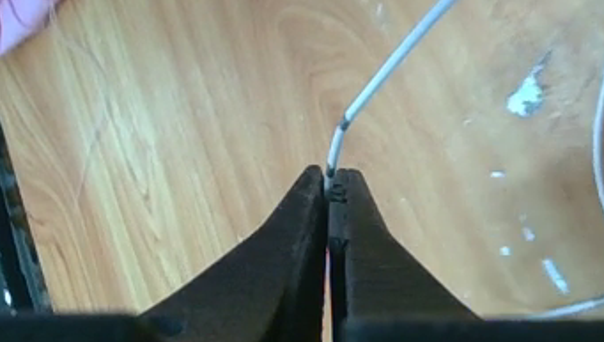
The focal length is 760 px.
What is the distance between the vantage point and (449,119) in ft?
0.622

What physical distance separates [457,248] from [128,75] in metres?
0.144

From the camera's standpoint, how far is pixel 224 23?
0.796 ft

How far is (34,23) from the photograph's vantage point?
1.008ft

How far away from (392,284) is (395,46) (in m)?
0.119

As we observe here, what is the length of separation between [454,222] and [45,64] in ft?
0.651

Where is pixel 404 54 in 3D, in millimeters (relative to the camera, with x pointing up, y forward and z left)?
(31, 197, -27)

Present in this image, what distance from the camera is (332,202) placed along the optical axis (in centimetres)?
12.4

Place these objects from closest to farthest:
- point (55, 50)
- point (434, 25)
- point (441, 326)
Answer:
point (441, 326), point (434, 25), point (55, 50)

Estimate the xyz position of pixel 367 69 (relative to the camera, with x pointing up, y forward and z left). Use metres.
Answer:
(0.028, 0.206, -0.018)

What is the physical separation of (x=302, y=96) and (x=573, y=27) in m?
0.085

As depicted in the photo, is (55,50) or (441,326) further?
(55,50)

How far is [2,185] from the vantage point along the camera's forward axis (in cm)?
35.1

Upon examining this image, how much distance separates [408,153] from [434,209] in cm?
1.6

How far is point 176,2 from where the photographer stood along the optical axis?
0.258m

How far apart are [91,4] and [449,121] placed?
6.44 inches

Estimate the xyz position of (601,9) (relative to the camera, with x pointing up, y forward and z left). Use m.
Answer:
(0.035, 0.160, -0.066)

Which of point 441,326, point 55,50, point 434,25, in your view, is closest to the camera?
point 441,326

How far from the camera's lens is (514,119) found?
177mm

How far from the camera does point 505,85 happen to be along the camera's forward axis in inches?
7.00

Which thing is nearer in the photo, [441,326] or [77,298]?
[441,326]

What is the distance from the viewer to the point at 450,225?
0.630 ft

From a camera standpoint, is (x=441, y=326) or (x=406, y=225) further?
(x=406, y=225)
